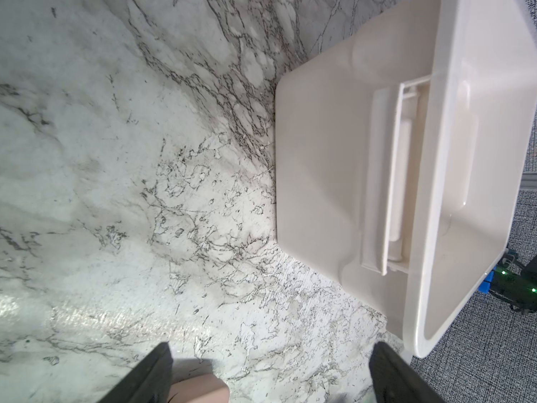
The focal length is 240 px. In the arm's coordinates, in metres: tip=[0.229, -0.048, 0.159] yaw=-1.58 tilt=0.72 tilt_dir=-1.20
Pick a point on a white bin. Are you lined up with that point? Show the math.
White bin: pixel (437, 185)
Going straight down, the gripper lands at: (157, 251)
Gap right in the picture ≈ 0.099 m
Gap up in the picture ≈ 0.060 m
Picture right, in the arm's axes = (cos(yaw), sin(yaw)) = (cos(-1.58), sin(-1.58)) = (-0.009, -1.000)
Picture up, in the arm's axes = (-sin(yaw), cos(yaw)) = (1.000, -0.009)
Move = gap right · picture right + gap up · picture up = 0.099 · (-0.009, -1.000) + 0.060 · (1.000, -0.009) = (0.059, -0.100) m
Target = tip + move = (0.229, -0.048) + (0.059, -0.100) = (0.288, -0.148) m
Length of the move = √(0.059² + (-0.100)²) = 0.116 m
Lined up (within 0.02 m)? 0.116 ≥ 0.02, so no
